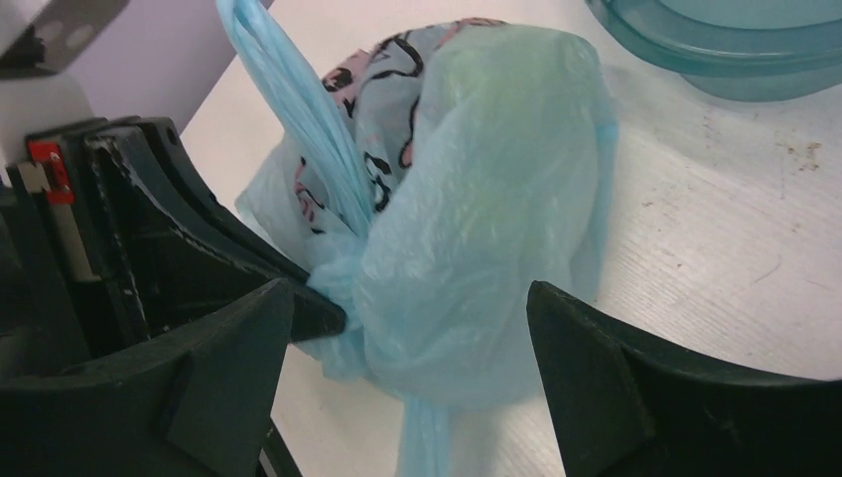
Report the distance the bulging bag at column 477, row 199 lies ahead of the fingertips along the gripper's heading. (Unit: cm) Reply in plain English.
Only counting the approach direction, the bulging bag at column 477, row 199 is forward of the fingertip plane by 4.3 cm.
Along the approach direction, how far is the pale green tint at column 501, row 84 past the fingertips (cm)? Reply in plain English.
To be level with the pale green tint at column 501, row 84, the gripper must still advance 8.5 cm.
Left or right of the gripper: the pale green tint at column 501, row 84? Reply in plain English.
To line up with the pale green tint at column 501, row 84, the gripper must shift right.
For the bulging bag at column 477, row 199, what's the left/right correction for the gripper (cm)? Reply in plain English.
The lateral offset of the bulging bag at column 477, row 199 from the gripper fingertips is 2.7 cm to the right.
